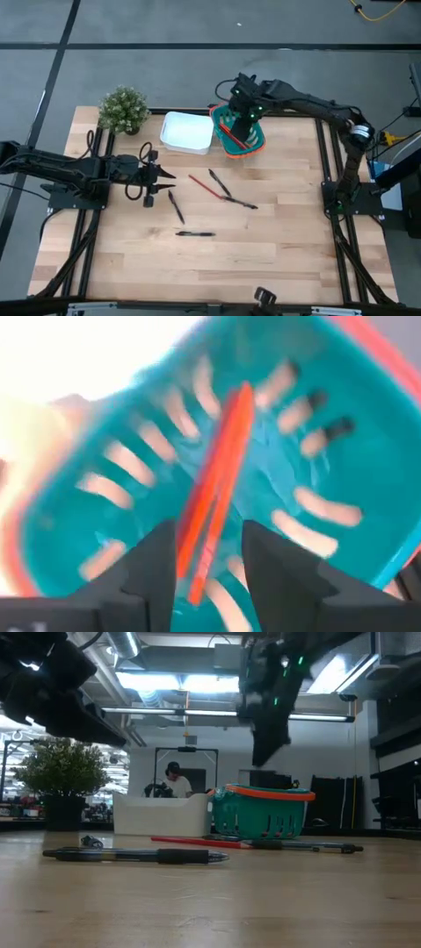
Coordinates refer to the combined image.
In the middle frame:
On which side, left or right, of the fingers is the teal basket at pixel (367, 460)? Right.
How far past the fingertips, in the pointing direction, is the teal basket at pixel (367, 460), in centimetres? 10.3 centimetres.
